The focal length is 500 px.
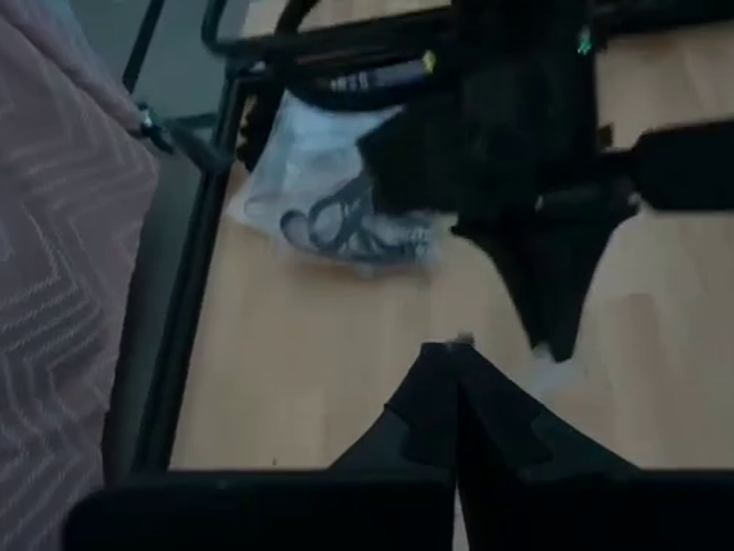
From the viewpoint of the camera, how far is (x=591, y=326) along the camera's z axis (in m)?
0.364

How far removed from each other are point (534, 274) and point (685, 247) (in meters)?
0.236

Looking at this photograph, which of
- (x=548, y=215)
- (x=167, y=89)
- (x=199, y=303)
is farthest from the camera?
(x=167, y=89)

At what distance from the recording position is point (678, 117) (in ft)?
1.417

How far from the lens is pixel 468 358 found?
9.5 centimetres

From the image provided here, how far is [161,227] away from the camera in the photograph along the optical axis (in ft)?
4.758

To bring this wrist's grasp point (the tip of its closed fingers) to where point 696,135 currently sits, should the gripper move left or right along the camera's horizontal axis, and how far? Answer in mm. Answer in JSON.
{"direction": "right", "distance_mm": 84}

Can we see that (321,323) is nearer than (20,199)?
Yes

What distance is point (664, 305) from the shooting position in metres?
0.356

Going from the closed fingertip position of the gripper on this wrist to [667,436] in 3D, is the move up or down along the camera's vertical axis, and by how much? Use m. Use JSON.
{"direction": "down", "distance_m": 0.089}

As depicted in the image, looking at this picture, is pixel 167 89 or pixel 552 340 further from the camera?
pixel 167 89

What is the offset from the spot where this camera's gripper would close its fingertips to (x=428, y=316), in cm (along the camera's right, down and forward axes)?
(3.1, 1.3, 29.6)

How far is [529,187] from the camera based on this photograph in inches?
7.60

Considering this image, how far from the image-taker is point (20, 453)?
954mm

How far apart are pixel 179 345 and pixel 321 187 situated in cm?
18.6

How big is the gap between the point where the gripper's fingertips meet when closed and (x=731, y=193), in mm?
106

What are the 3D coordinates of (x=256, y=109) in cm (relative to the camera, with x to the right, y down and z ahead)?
(-12.1, -18.3, 56.0)

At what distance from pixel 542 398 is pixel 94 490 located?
1060 mm

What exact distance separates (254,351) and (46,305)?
2.674ft

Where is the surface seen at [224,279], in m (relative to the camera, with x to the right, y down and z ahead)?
(-0.133, 0.004, 0.477)

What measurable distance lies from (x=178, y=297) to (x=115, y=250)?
2.851ft

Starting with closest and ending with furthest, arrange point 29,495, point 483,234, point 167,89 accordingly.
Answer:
point 483,234 → point 29,495 → point 167,89

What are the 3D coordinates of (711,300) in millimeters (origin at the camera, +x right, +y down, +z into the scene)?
(259, 19, 348)

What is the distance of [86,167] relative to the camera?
1.129 metres

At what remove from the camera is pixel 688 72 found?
0.452 metres

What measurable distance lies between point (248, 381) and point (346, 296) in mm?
108

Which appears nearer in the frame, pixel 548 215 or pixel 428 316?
pixel 548 215
